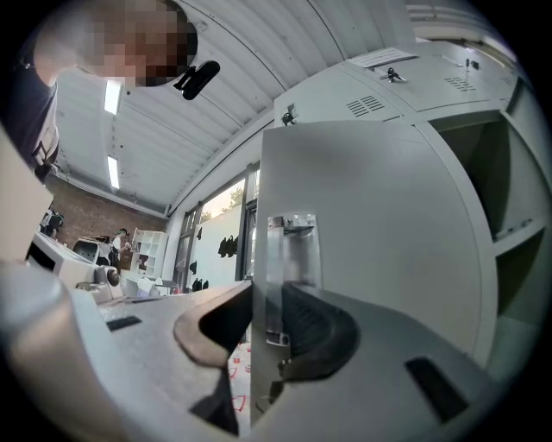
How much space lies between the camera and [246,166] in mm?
1825

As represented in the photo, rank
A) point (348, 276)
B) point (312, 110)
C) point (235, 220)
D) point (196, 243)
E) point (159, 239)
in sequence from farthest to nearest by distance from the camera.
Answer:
point (159, 239)
point (196, 243)
point (235, 220)
point (312, 110)
point (348, 276)

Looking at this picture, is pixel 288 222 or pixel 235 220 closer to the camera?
pixel 288 222

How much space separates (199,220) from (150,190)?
5.868 feet

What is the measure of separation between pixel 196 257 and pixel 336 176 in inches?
100.97

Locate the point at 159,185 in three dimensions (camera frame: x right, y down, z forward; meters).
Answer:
(-2.602, -0.814, 2.497)

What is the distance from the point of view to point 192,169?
2191 mm

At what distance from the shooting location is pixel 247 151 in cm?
158.4

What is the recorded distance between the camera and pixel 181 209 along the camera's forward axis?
3.08 m

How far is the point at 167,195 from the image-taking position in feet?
9.56

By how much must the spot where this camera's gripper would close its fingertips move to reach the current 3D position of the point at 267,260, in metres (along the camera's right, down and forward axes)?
(0.005, -0.018, 0.003)

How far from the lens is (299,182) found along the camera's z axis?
0.12 m

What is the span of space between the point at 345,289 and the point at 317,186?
3.75 inches

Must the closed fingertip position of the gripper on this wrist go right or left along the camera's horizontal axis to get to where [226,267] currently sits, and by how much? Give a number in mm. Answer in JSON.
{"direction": "left", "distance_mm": 525}

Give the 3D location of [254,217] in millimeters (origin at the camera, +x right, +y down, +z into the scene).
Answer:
(-182, -27, 1476)

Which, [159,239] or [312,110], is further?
[159,239]

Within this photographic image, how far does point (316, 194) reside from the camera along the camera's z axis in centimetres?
11.5

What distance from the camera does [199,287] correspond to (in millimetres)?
1812

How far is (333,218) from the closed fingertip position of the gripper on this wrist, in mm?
83

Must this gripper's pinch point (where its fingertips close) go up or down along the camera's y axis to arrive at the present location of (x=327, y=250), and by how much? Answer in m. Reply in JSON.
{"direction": "up", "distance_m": 0.026}

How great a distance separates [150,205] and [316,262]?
4.69 metres

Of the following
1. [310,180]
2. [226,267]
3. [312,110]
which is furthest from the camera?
[226,267]

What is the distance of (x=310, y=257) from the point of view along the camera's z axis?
105mm

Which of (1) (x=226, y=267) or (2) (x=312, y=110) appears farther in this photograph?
(1) (x=226, y=267)

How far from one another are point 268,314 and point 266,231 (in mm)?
73

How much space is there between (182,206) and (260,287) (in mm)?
3661

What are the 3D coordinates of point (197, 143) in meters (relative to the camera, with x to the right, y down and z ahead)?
(-1.119, -1.167, 1.688)
